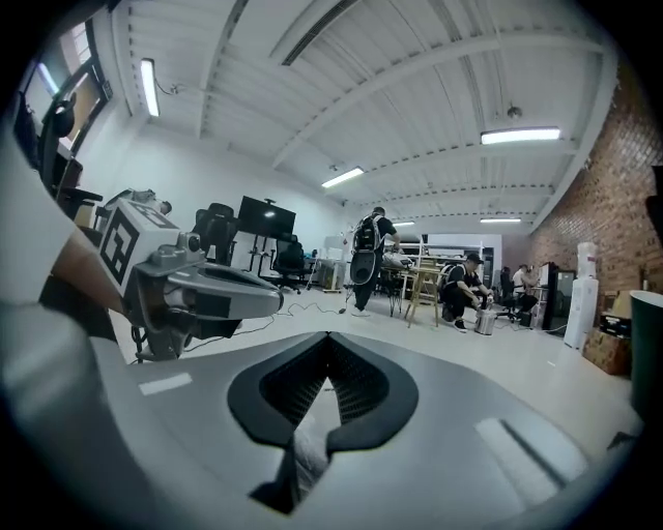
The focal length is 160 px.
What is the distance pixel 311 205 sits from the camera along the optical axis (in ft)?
13.932

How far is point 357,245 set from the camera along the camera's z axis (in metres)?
2.070

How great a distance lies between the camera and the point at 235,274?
15.7cm

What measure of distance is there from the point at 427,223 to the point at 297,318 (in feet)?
17.706

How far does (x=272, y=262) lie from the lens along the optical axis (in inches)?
111.90

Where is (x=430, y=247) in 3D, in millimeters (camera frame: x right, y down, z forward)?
(3465, -412, 4879)

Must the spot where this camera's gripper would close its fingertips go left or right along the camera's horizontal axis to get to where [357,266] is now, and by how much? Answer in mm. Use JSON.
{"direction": "right", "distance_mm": 356}

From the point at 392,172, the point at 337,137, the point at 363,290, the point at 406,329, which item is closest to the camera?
the point at 406,329

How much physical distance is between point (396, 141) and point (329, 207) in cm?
277.2

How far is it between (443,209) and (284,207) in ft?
15.294

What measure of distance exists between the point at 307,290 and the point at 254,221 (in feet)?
5.999

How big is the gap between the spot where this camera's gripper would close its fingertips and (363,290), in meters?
1.894

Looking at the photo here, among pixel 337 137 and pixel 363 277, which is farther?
pixel 337 137

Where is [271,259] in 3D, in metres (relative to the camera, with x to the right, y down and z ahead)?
(-1.087, -0.008, 2.783)

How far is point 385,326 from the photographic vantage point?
1.649m

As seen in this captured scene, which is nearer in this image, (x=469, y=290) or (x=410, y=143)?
(x=469, y=290)

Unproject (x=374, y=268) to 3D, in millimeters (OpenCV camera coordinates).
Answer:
(546, 111, 1899)

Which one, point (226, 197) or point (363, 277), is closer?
point (363, 277)

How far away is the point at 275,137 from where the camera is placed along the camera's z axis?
2.532 m

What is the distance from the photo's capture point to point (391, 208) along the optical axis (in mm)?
4856

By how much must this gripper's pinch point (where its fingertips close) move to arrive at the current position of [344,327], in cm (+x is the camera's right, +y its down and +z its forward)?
(14.6, 63.2, 138.7)

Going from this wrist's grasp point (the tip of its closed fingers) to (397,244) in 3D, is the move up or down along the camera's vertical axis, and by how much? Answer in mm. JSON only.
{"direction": "up", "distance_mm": 262}

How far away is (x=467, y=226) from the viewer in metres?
3.994

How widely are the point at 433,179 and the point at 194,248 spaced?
4.210 m

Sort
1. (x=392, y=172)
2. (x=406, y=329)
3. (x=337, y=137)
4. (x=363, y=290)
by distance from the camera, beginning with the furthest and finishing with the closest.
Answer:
(x=392, y=172), (x=337, y=137), (x=363, y=290), (x=406, y=329)

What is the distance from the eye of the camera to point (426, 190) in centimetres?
348.8

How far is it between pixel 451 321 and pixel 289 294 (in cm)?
270.4
